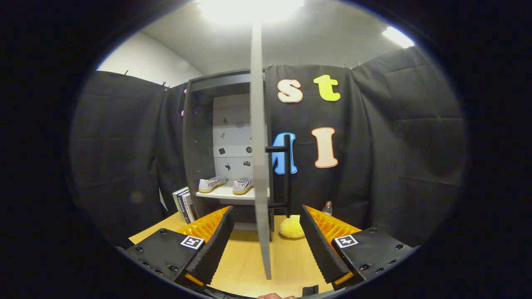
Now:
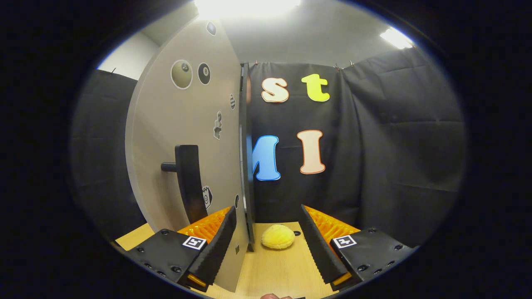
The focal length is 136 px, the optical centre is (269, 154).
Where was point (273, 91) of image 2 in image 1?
[288, 92]
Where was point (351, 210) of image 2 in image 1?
[362, 203]
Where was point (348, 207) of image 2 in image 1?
[359, 199]
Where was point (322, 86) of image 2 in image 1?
[333, 86]
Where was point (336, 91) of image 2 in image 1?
[346, 91]
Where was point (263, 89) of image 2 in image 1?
[279, 91]
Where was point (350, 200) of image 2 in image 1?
[361, 193]
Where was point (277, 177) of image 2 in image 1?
[294, 170]
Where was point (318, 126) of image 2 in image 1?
[331, 123]
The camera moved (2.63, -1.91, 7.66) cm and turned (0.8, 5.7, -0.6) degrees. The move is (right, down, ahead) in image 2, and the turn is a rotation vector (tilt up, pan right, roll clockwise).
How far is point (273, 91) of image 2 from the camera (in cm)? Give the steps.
Same point in image 1: (288, 92)
Lens distortion: too large to triangulate
Estimated depth: about 81.3 cm
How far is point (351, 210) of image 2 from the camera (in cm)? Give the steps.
Same point in image 1: (362, 203)
Lens distortion: too large to triangulate
Estimated depth: about 76.3 cm
